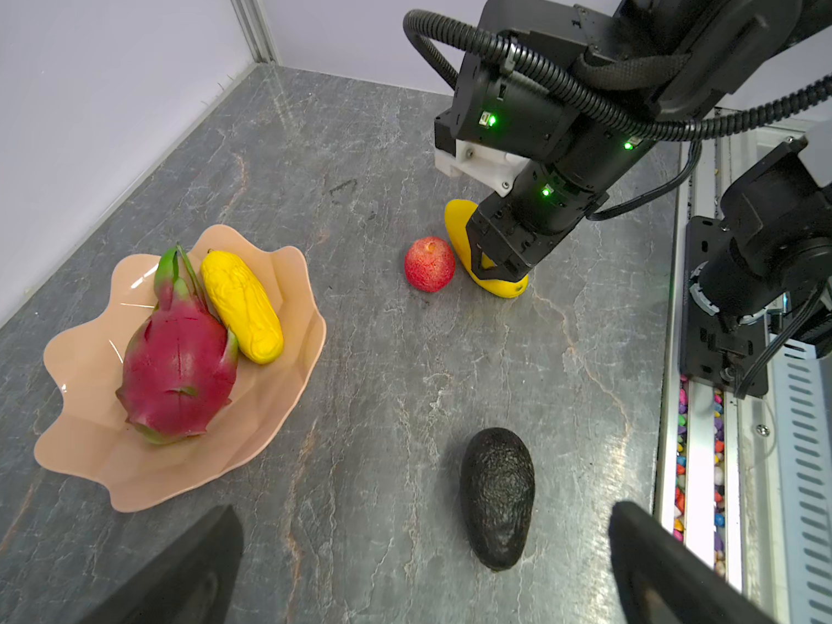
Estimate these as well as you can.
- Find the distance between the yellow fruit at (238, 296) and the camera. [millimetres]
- Around 351 mm.
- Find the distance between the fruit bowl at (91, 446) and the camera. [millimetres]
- Around 312 mm.
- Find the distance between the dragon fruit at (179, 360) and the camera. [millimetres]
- Around 305 mm.
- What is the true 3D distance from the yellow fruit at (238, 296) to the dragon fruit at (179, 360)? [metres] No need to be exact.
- Around 0.07 m.
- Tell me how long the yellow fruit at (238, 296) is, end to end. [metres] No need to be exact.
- Around 0.12 m.
